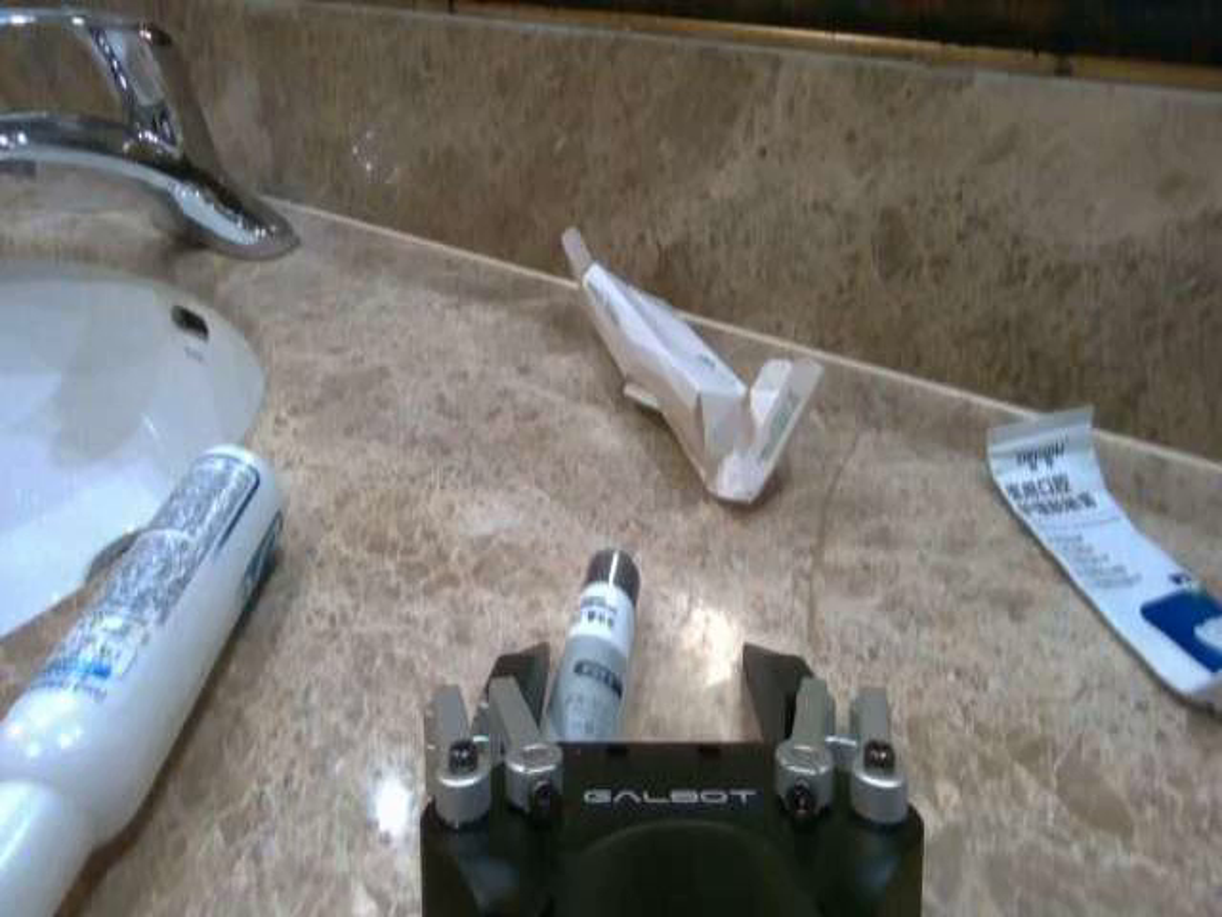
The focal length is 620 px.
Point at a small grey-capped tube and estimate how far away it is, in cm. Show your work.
Position in the image: (594, 654)
Edge pixels: (566, 641), (632, 650)
Size in the image = √((632 - 566)² + (650 - 641)²) = 67 px
Actual size ≈ 2.1 cm
Distance from the camera = focal length · actual size / size in the image = 620 · 2.1 / 67 = 19.4 cm
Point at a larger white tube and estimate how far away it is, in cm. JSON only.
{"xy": [134, 639], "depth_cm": 18.5}
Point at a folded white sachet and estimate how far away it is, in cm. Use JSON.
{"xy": [688, 384], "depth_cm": 27.0}
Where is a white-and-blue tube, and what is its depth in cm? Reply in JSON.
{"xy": [1108, 553], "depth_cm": 26.3}
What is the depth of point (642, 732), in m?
0.210
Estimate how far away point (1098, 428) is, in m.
0.322
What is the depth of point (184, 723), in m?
0.199
